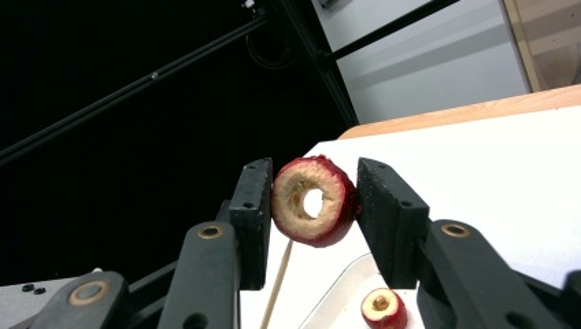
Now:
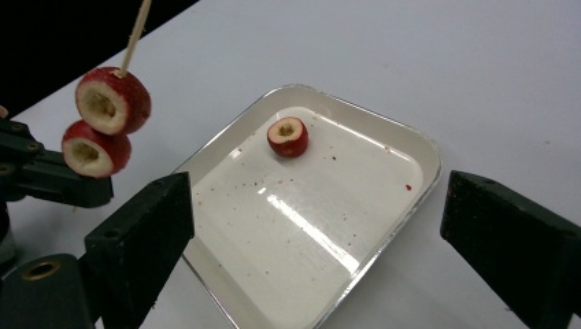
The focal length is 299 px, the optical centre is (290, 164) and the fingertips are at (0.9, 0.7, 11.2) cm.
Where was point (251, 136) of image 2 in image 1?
[343, 312]
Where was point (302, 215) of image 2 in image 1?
out of view
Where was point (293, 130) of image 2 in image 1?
[388, 303]
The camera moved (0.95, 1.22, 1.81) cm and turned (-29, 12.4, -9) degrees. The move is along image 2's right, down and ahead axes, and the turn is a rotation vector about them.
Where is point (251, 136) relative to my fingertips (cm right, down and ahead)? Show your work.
Match in image 1: (343, 312)
Lens distortion: small, but the point shifts too little to triangulate reliably
Depth ~ 24.6 cm
Right of the camera = (x - centre x) * depth / focal length = (251 - 290) * 24.6 / 299 = -3.2 cm
Down from the camera = (y - centre y) * depth / focal length = (136 - 164) * 24.6 / 299 = -2.3 cm
From the fingertips = (right, down, depth) - fingertips = (-3.2, -2.3, 24.6) - (0.9, 0.7, 11.2) = (-4.1, -3.0, 13.4) cm
Between the fingers? no
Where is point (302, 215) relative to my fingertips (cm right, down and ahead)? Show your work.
Match in image 1: out of view, so can't triangulate
Depth ~ 18.6 cm
Right of the camera = (x - centre x) * depth / focal length = (302 - 290) * 18.6 / 299 = 0.7 cm
Down from the camera = (y - centre y) * depth / focal length = (215 - 164) * 18.6 / 299 = 3.2 cm
From the fingertips = (right, down, depth) - fingertips = (0.7, 3.2, 18.6) - (0.9, 0.7, 11.2) = (-0.2, 2.5, 7.4) cm
Between the fingers? no
